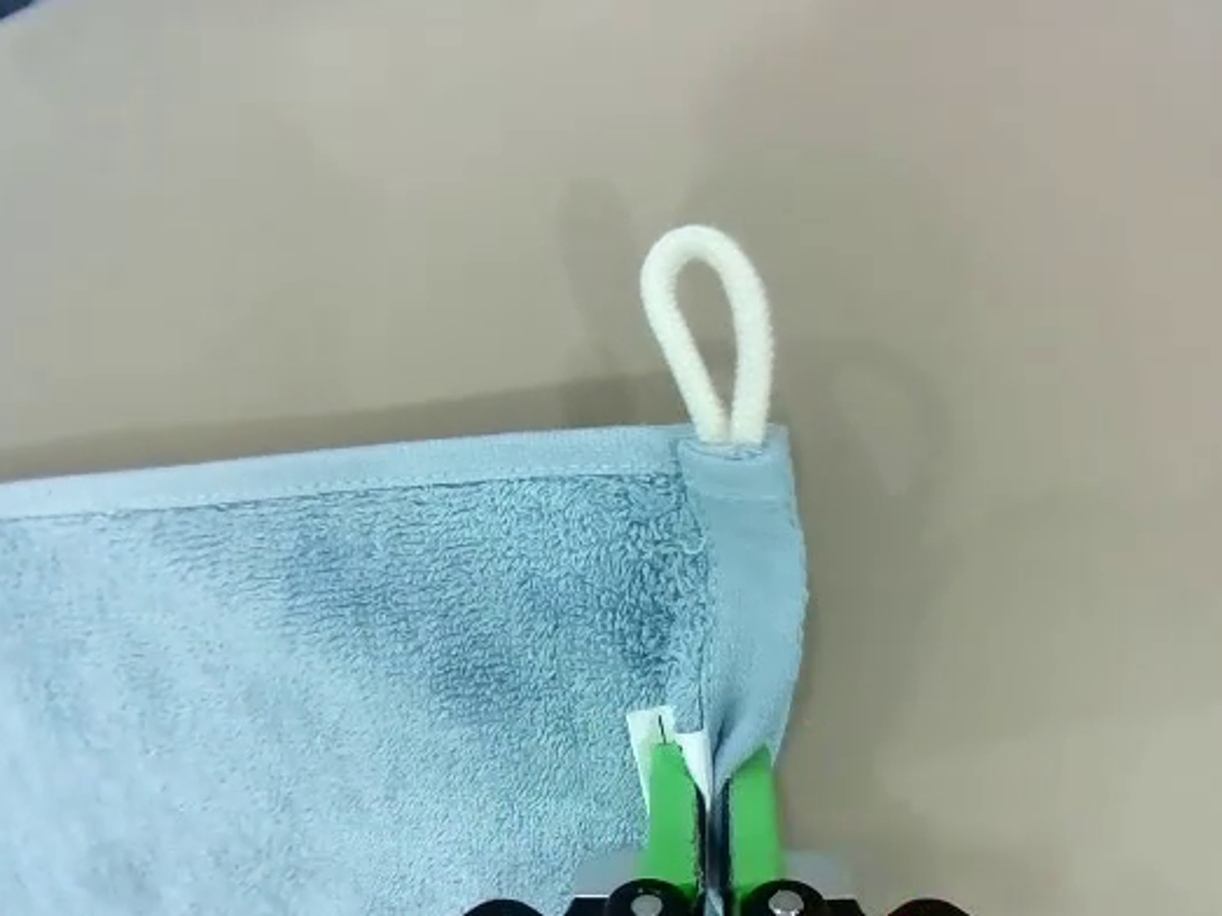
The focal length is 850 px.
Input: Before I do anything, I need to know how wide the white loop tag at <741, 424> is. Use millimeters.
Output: Around 17 mm across.
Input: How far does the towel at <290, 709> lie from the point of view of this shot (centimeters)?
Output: About 14.6 cm from the camera.
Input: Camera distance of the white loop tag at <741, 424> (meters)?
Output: Maybe 0.128 m.
